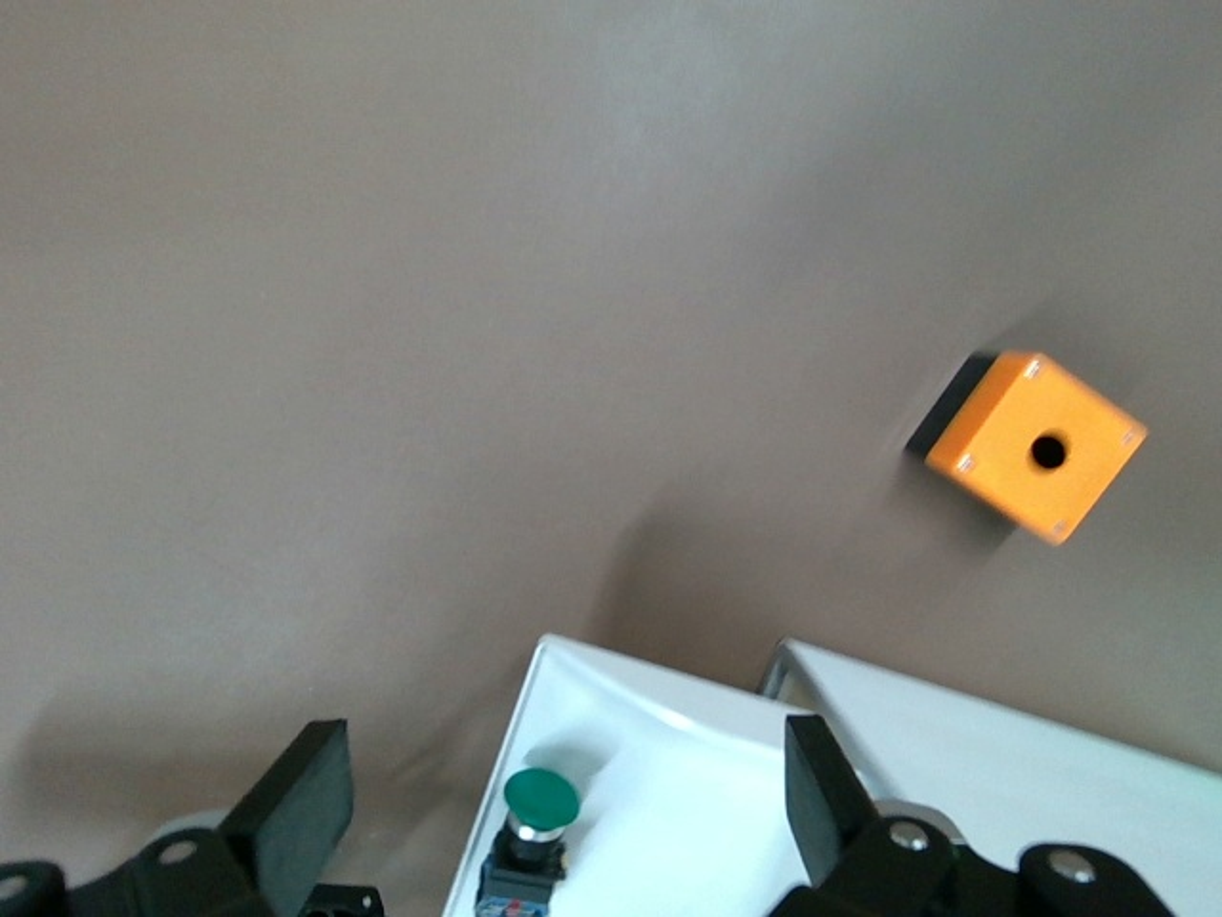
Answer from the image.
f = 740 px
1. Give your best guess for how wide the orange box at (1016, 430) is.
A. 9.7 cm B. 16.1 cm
A. 9.7 cm
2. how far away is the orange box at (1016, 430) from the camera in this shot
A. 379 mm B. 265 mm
A. 379 mm
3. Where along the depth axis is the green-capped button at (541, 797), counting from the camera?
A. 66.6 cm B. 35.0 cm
B. 35.0 cm
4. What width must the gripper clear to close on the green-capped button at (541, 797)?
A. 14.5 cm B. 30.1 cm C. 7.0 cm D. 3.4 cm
D. 3.4 cm
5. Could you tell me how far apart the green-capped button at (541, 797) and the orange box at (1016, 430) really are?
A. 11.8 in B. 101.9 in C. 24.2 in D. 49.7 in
A. 11.8 in
